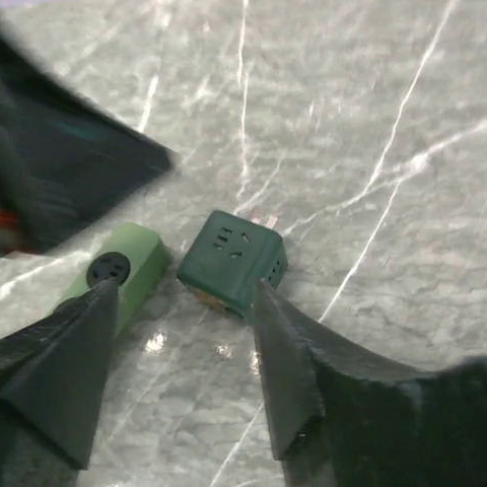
Prompt: Which way to the cube near (x=232, y=260) from the tool tip, left or right?
a: left
b: right
Response: b: right

Prompt: What is the forward (approach-axis) distance from the jaw tips to the cube near (x=232, y=260)?
a: 7.8 cm
b: 5.2 cm
Response: a: 7.8 cm

Prompt: Left/right offset of the strip near (x=110, y=268) with respect to the end effector?
a: right 6.4 cm
b: left 6.4 cm
Response: b: left 6.4 cm

